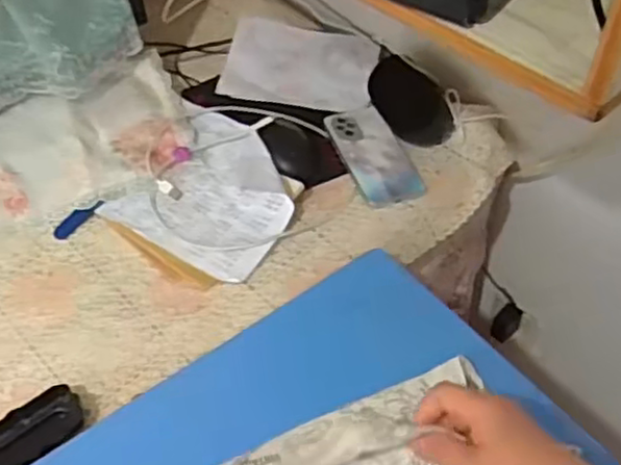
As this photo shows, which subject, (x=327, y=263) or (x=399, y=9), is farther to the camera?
(x=327, y=263)

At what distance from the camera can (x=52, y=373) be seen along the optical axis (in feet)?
2.374

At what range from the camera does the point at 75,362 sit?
732 millimetres

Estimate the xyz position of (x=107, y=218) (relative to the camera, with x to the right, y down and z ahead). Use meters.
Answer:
(-0.245, -0.016, 0.859)

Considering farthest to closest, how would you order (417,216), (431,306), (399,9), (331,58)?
(331,58) > (417,216) > (431,306) > (399,9)

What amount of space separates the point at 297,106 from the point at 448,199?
246 mm

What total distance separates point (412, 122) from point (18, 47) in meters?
0.499

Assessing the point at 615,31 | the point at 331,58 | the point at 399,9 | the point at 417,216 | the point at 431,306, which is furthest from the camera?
the point at 331,58

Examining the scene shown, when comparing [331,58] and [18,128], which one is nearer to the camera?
[18,128]

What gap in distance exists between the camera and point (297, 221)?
0.863 meters

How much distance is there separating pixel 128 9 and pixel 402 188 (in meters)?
0.411

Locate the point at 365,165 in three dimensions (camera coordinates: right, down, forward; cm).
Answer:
(6.7, -8.2, 89.6)

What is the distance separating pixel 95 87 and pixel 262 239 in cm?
31.8

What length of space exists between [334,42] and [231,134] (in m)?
0.240

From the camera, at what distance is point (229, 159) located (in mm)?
897

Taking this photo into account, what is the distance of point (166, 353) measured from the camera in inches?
28.96

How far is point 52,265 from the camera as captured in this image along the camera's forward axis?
0.820 metres

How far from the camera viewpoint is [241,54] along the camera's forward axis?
1039 millimetres

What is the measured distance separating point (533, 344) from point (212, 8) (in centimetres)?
75.0

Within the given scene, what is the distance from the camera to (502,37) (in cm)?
54.7

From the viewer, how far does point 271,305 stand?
773mm

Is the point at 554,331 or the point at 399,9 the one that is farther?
the point at 554,331

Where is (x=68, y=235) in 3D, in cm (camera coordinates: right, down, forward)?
(-29.0, 0.4, 84.9)
